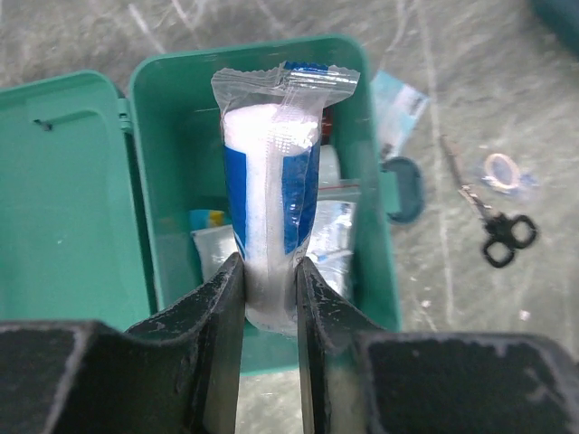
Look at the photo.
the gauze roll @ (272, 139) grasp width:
2.8 cm.
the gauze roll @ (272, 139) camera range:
10.2 cm.
